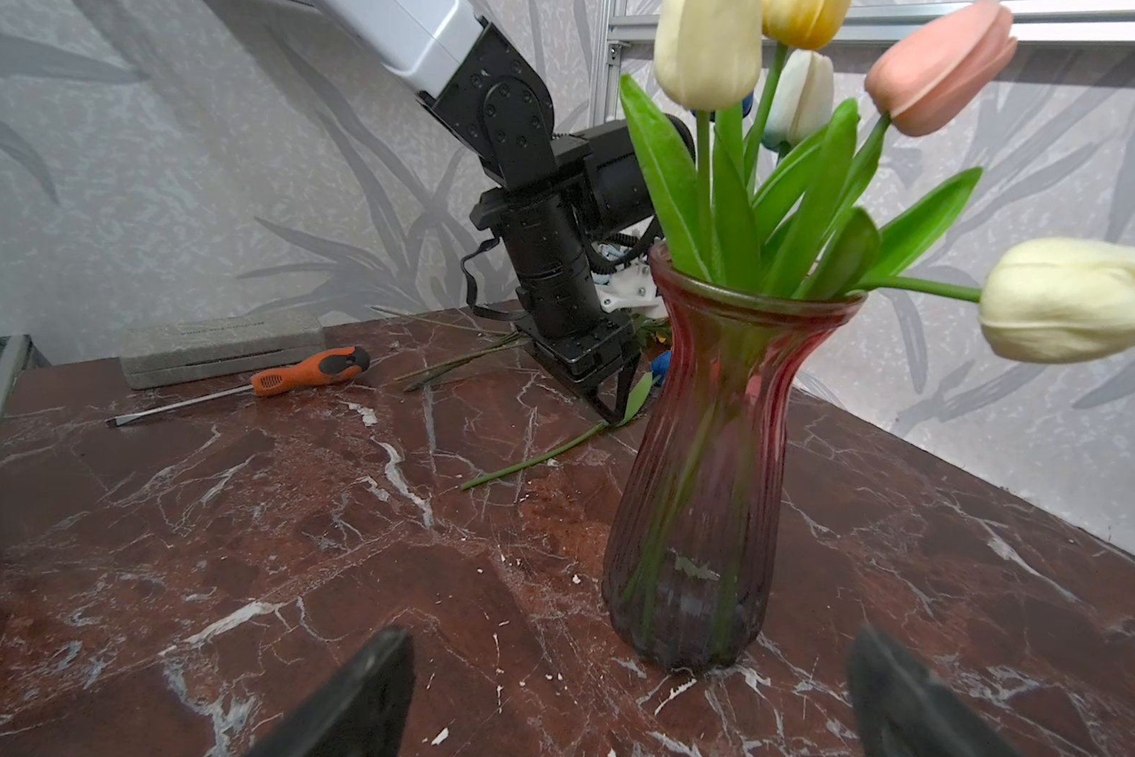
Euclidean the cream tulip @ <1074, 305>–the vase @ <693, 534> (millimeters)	171
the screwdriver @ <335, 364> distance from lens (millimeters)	490
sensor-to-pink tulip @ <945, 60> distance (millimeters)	172
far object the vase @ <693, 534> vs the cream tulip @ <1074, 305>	vase
